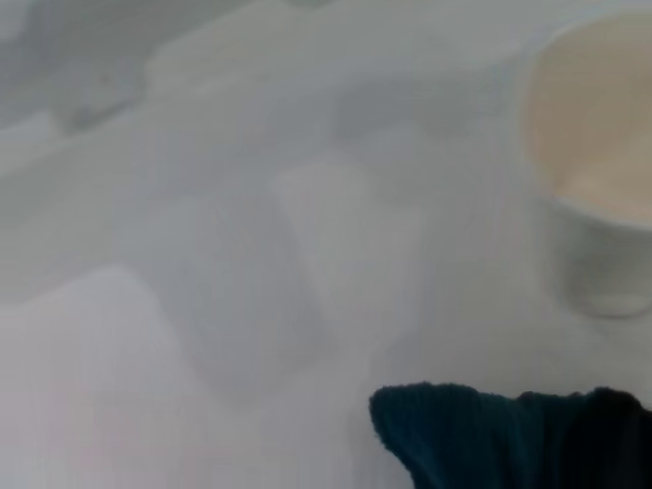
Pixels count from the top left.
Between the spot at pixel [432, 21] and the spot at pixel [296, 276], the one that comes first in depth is the spot at pixel [296, 276].
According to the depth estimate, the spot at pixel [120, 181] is 0.261 meters from the camera.
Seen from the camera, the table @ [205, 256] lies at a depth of 0.241 meters.
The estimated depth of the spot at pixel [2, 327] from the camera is 0.245 meters.
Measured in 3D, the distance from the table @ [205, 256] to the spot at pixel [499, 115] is 0.128 meters.
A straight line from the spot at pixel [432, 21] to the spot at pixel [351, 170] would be 0.083 meters long.
